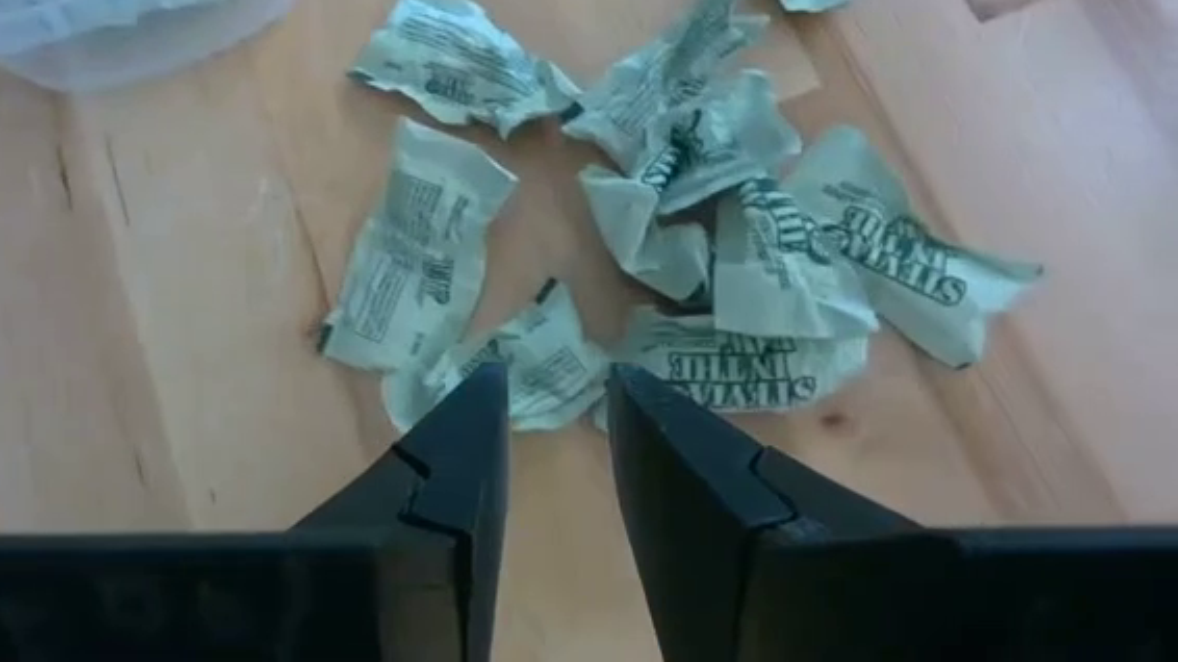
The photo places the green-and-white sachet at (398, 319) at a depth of 15 cm.
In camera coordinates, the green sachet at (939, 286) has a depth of 15 cm.
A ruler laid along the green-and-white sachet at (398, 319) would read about 5 cm.
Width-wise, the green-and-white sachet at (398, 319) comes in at 3 cm.
